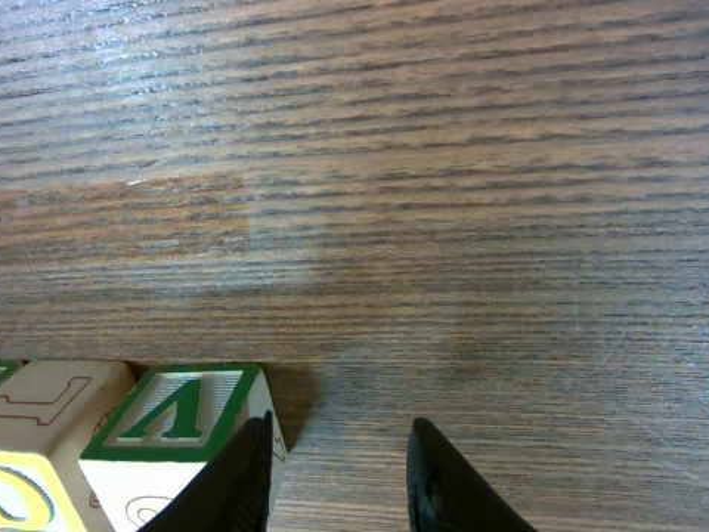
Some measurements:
Assess if the spot at [477, 467] is at a larger distance from the camera than the spot at [692, 229].
Yes
Find the depth of the spot at [409, 272]. Measure in centimetres.
9.6 cm
depth from camera for the spot at [471, 58]
Measure in centimetres.
7.8 cm
